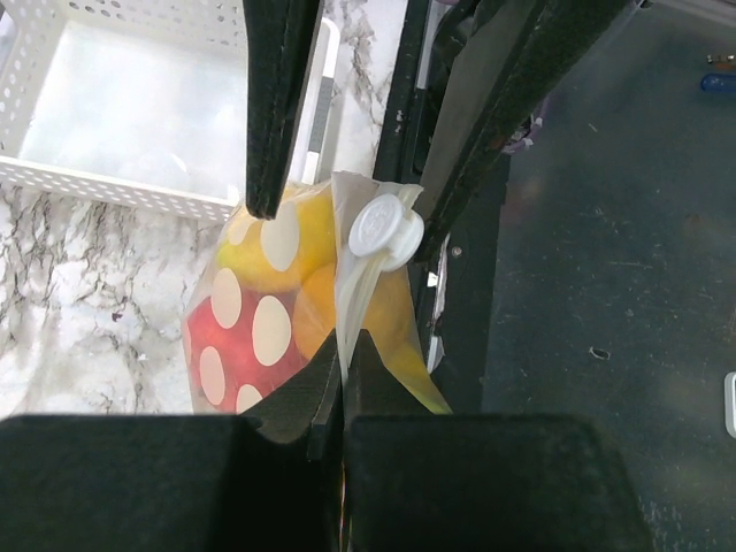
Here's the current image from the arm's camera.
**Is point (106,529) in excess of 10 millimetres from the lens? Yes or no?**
Yes.

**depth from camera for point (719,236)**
About 572 millimetres.

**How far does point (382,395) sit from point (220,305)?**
About 158 millimetres.

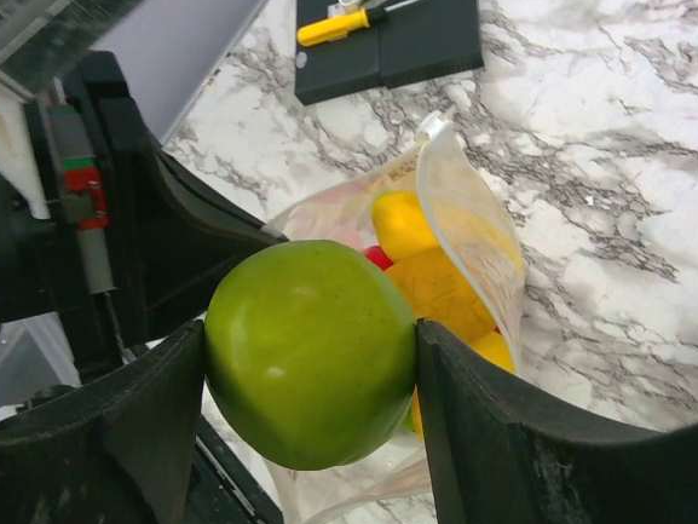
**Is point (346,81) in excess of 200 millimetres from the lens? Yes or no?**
Yes.

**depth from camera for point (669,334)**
About 364 millimetres.

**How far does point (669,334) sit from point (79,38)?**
About 416 millimetres.

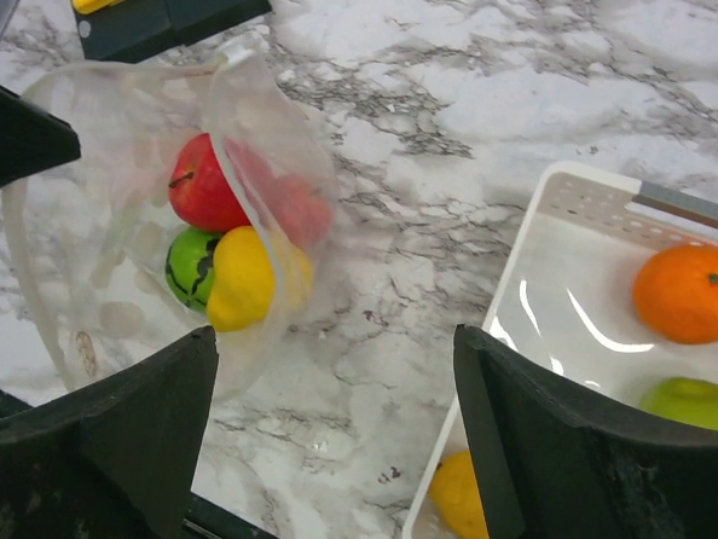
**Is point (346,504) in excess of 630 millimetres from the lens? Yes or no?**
No.

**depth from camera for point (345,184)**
About 447 millimetres.

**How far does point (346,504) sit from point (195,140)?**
About 320 millimetres.

